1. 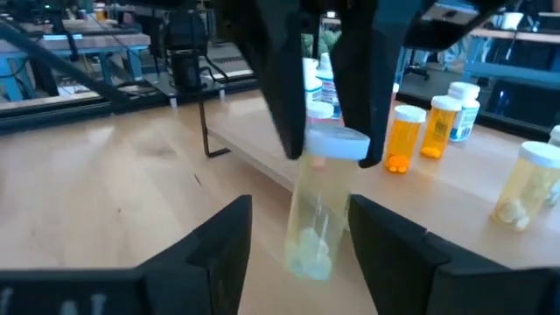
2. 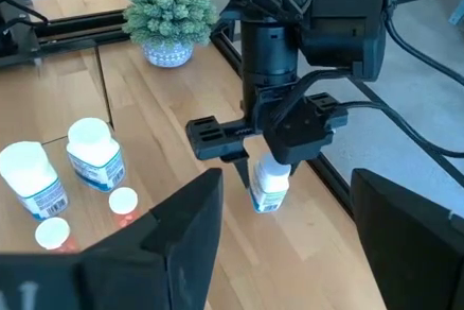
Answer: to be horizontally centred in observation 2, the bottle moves right.
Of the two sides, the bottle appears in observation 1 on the right.
